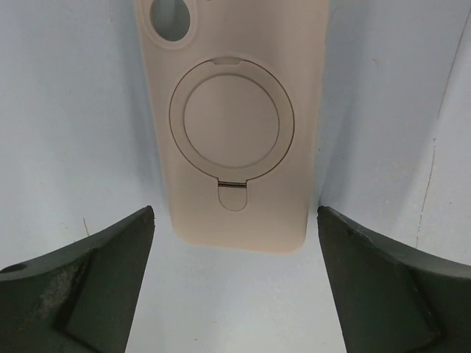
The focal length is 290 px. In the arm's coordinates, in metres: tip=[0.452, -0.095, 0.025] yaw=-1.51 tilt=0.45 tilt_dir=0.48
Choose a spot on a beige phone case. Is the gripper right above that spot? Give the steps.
Beige phone case: pixel (234, 82)
Spot straight below the gripper: (235, 210)
Error right in the image ≈ 0.001 m
Error up in the image ≈ 0.065 m
Image right, in the arm's axes = (cos(yaw), sin(yaw)) = (cos(-1.51), sin(-1.51)) = (0.061, -0.998)
Image up, in the arm's axes = (-sin(yaw), cos(yaw)) = (0.998, 0.061)
Move = error right * image right + error up * image up = 0.001 * (0.061, -0.998) + 0.065 * (0.998, 0.061) = (0.065, 0.003) m
Target = tip + move = (0.452, -0.095) + (0.065, 0.003) = (0.517, -0.092) m
Length of the move = sqrt(0.065^2 + 0.003^2) = 0.065 m
Lined up (within 0.02 m)? 0.065 >= 0.02, so no
